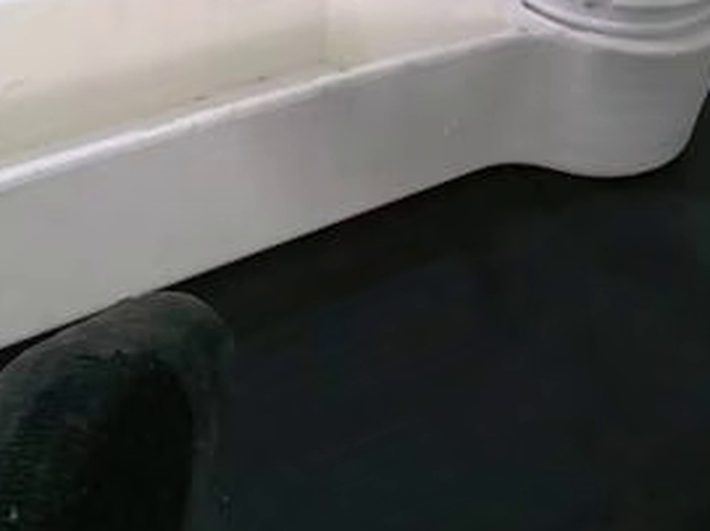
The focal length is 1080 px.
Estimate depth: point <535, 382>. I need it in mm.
That's 216 mm.

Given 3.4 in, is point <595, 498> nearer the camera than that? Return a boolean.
False

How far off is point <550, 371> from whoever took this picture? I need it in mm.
It's roughly 218 mm from the lens.

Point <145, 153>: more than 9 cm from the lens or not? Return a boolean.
True

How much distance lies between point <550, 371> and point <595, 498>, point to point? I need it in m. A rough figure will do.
Somewhere around 0.03 m.

